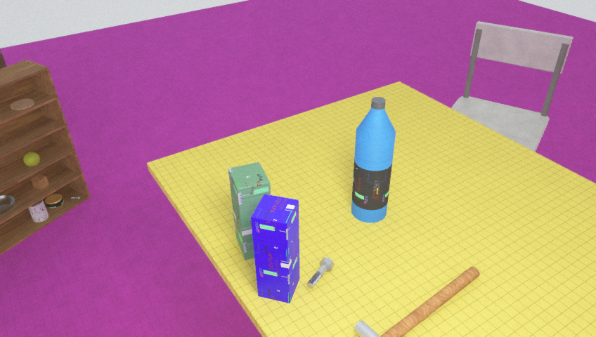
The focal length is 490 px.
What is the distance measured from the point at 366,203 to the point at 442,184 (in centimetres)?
27.6

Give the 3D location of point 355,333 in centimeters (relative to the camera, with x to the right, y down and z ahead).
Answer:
(11.0, 31.5, 94.3)

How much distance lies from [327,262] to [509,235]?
446mm

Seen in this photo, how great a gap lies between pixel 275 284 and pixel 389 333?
0.237 metres

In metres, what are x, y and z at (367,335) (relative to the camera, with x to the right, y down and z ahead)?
(0.129, 0.308, 0.910)

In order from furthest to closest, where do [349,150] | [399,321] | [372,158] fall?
[349,150] → [372,158] → [399,321]

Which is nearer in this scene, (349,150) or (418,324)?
(418,324)

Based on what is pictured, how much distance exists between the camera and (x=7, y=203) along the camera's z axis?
93.27 inches

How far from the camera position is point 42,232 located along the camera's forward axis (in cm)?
244.3

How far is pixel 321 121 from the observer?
161.0 cm

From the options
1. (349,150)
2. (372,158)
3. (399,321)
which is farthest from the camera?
(349,150)

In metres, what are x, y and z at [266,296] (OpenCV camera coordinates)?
(-0.066, 0.263, 1.012)

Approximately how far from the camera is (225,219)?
1.220 metres

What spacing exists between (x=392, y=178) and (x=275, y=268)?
523mm

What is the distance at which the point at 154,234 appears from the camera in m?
2.414

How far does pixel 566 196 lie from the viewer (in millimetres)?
1272

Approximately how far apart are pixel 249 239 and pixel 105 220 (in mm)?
1680

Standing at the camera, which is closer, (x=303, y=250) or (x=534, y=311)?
(x=534, y=311)

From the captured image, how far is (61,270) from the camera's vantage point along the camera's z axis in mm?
2229

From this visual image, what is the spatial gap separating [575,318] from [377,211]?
1.496ft

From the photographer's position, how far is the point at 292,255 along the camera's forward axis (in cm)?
95.5

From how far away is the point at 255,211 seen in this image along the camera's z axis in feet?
2.978
